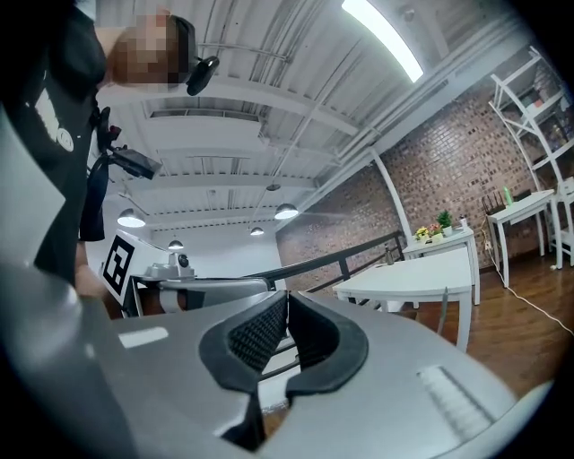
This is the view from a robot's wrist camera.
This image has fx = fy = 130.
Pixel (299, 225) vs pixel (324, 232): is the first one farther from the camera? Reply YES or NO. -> YES
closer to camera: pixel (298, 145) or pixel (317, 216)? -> pixel (298, 145)
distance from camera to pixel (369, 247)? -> 4.7 ft
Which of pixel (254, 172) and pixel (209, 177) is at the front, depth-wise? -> pixel (209, 177)
